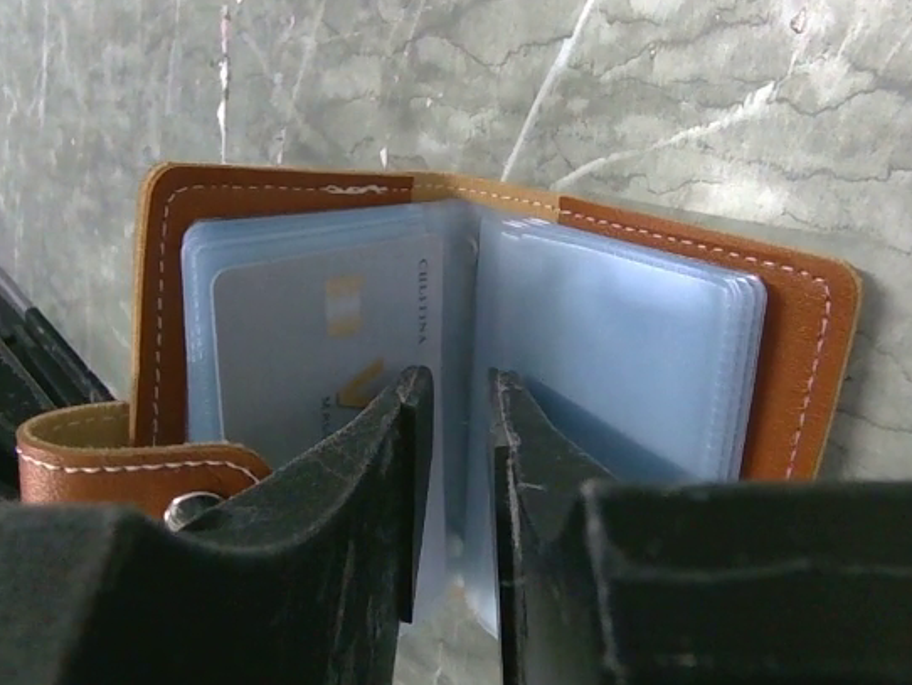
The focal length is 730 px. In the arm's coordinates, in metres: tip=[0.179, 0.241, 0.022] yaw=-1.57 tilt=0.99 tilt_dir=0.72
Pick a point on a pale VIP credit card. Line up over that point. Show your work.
Pale VIP credit card: pixel (328, 317)
Where the gripper would land: (459, 387)
Gap right in the picture ≈ -0.006 m
Gap up in the picture ≈ 0.018 m
Picture right, in the arm's axes = (cos(yaw), sin(yaw)) = (cos(-1.57), sin(-1.57)) = (0.001, -1.000)
Picture up, in the arm's axes = (-sin(yaw), cos(yaw)) = (1.000, 0.001)
Move = gap right * picture right + gap up * picture up = -0.006 * (0.001, -1.000) + 0.018 * (1.000, 0.001) = (0.018, 0.006) m
New position = tip + move = (0.179, 0.241) + (0.018, 0.006) = (0.197, 0.247) m
Length of the move = sqrt(0.018^2 + 0.006^2) = 0.019 m
Lined up before moving (within 0.02 m)? 0.019 < 0.02, so yes
